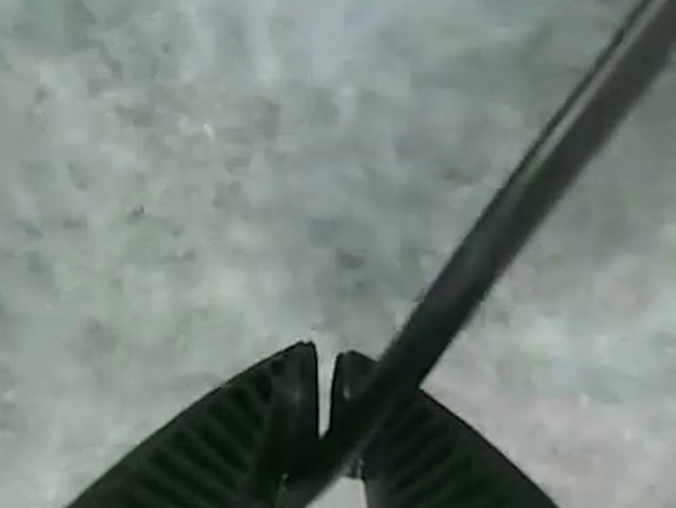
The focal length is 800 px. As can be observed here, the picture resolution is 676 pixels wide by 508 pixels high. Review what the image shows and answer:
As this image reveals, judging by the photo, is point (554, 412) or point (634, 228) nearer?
point (634, 228)

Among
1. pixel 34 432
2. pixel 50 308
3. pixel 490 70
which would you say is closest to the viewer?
pixel 490 70

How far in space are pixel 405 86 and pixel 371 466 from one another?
5.2 centimetres

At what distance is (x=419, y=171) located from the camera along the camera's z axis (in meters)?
0.103

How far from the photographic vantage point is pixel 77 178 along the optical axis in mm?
106

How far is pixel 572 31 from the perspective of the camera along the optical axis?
0.289 ft

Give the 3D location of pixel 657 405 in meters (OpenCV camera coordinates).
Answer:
(0.055, 0.026, 0.136)

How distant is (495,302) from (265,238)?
3.6 cm

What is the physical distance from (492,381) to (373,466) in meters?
0.032

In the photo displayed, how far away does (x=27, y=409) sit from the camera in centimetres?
14.2

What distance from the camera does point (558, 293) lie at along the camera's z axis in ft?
0.386

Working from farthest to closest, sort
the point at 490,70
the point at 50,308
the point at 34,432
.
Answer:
the point at 34,432 → the point at 50,308 → the point at 490,70

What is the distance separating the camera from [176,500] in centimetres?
9.5

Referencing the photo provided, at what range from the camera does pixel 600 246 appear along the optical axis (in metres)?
0.111

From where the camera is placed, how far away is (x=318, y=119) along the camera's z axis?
9.8 centimetres

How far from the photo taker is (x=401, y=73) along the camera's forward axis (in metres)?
0.093

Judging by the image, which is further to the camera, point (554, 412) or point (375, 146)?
point (554, 412)

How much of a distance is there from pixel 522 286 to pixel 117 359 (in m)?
0.066

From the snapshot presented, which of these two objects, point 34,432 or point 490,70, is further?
point 34,432

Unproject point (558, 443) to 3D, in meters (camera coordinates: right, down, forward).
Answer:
(0.040, 0.035, 0.145)

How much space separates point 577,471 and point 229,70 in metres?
0.103

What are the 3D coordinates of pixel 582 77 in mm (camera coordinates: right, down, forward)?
(29, -21, 92)

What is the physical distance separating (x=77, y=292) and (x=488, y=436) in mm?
75
